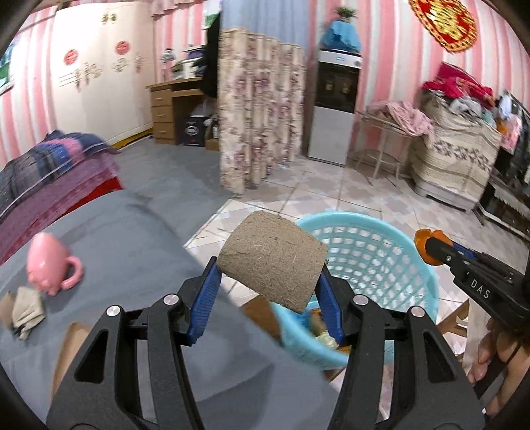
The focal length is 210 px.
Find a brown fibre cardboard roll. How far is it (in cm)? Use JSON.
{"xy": [269, 254], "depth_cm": 10.5}
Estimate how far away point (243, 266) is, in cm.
10.4
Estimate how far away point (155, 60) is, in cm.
204.1
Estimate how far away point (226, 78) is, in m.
0.818
